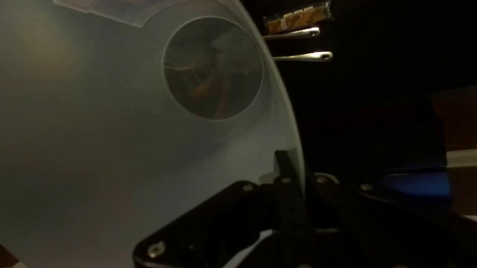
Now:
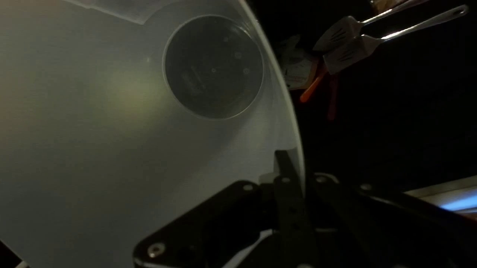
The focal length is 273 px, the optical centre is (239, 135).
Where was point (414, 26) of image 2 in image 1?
[294, 56]
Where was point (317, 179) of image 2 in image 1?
on the gripper
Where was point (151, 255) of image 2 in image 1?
on the gripper
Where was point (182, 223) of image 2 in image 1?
on the gripper
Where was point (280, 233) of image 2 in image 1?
on the gripper
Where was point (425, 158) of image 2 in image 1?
hidden
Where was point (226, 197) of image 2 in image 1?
on the gripper
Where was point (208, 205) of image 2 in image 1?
on the gripper
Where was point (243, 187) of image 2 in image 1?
on the gripper
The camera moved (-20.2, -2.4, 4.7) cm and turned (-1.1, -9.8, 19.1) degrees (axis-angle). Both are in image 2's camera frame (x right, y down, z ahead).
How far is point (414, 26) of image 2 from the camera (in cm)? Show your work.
In image 1: (294, 56)
Lens distortion: small
Corrected for the turn = (294, 56) rotated by (1.1, 9.8, -19.1) degrees = (312, 25)
Shift in x = 312 - 414 = -102 px
Pixels from centre = 312 - 239 = 73 px
Depth = (focal length * move right - pixels from centre * move ahead) / shift = (273 * (-20.2) - 73 * 4.7) / (-102) = (-5514.6 - 343.1) / (-102) = -5857.7 / (-102) = 57.4 cm
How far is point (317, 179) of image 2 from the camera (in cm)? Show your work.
In image 1: it moves with the camera, so can't triangulate
Depth ~ 12.9 cm
